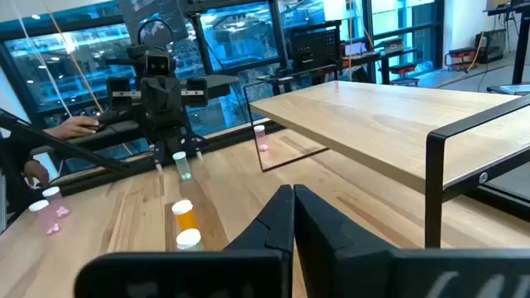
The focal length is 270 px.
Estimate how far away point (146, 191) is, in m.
0.578
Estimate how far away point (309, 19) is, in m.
3.389
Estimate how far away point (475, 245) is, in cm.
29.2
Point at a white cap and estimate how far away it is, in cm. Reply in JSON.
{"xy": [188, 238], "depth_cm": 29.9}
